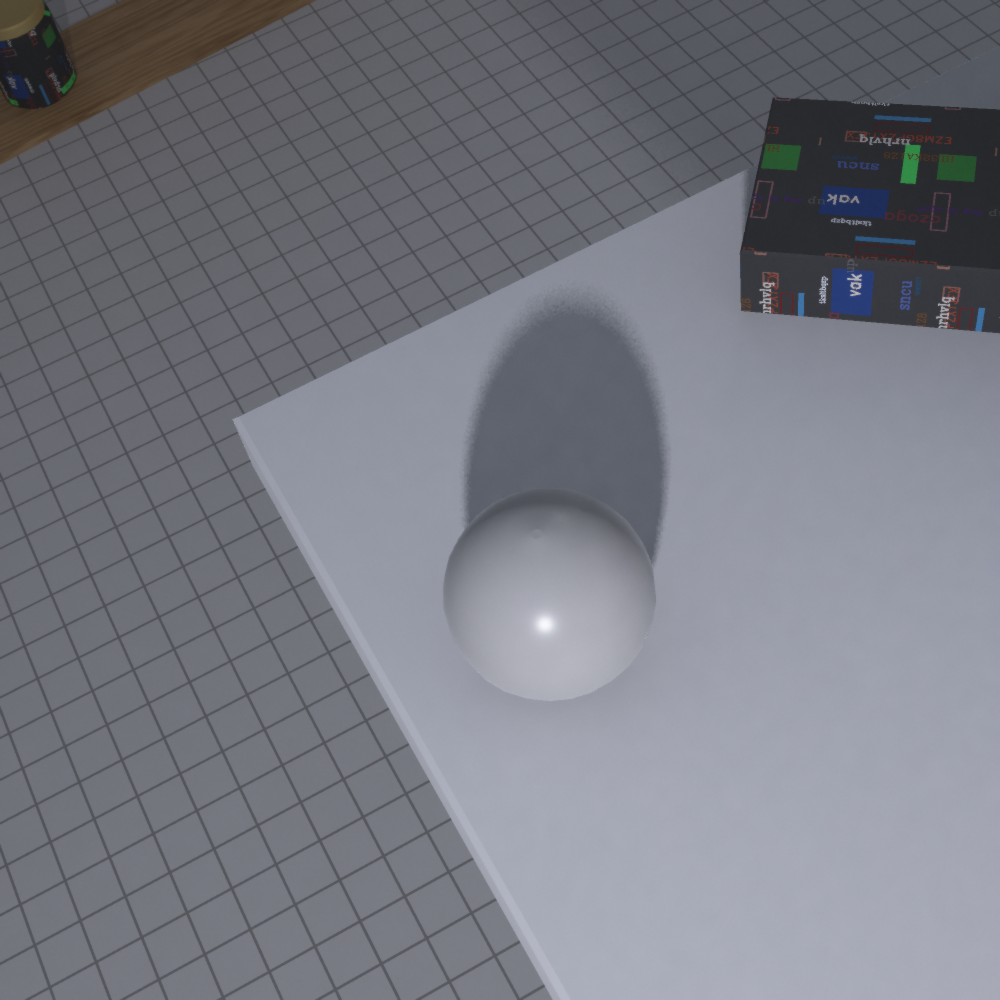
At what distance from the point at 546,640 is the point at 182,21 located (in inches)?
65.03

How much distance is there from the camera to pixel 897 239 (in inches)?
19.09

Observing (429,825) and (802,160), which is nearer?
(802,160)

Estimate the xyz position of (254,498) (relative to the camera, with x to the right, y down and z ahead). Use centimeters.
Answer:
(-22.6, -0.1, 147.3)

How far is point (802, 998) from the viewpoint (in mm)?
385

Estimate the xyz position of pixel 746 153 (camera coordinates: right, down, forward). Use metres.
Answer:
(0.254, -0.356, 1.648)

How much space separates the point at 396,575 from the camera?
0.472 metres

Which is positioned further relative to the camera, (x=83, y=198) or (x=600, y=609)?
(x=83, y=198)

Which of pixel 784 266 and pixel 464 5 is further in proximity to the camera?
pixel 464 5

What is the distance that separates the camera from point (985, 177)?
0.495 metres

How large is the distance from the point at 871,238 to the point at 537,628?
175mm

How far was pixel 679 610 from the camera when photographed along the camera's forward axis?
45.2 cm

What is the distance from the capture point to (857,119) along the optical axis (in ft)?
1.698

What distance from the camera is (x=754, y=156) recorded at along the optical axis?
5.392 ft

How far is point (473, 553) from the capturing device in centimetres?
41.1

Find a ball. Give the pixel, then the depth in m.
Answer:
(549, 594), 0.399 m

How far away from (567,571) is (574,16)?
4.998 ft

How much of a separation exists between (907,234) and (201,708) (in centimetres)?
97.6
